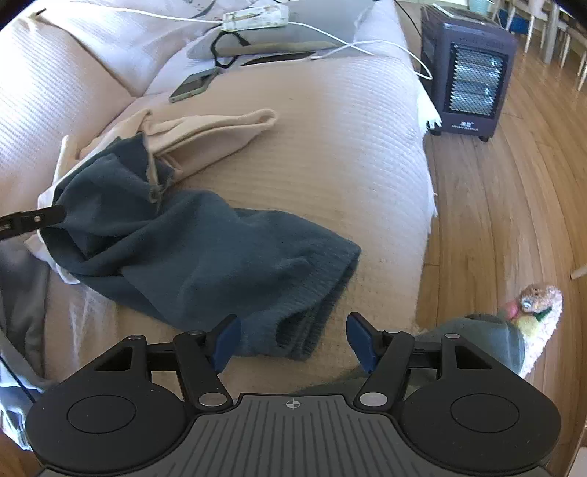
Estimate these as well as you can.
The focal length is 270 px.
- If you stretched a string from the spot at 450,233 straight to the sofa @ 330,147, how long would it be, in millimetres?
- 512 mm
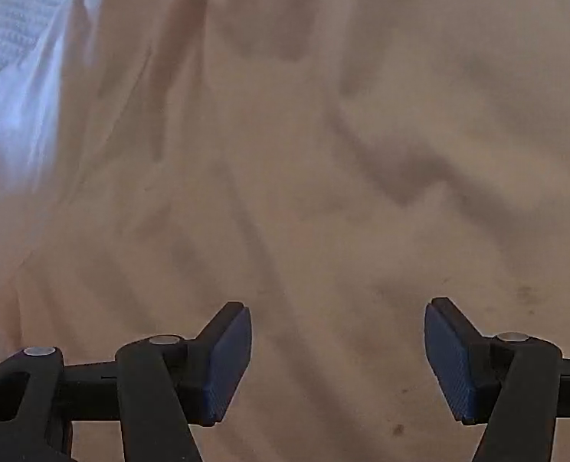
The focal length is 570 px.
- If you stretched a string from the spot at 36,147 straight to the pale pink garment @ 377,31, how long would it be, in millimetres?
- 226 mm
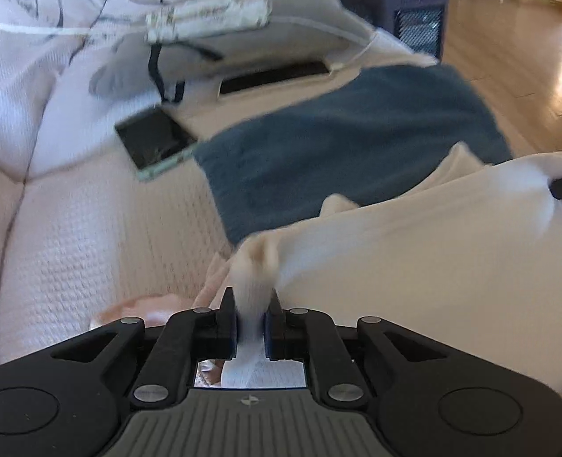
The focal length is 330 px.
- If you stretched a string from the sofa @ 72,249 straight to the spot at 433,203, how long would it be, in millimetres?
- 317 mm
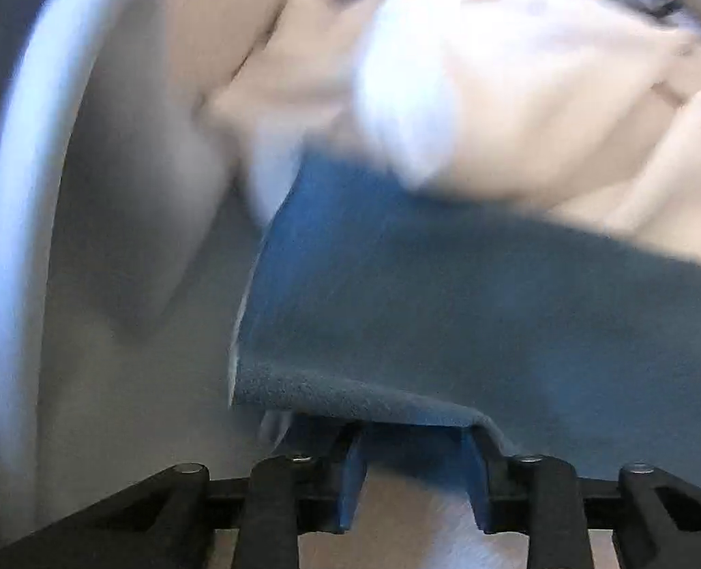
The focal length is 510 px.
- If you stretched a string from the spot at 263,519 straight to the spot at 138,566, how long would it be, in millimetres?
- 23 mm
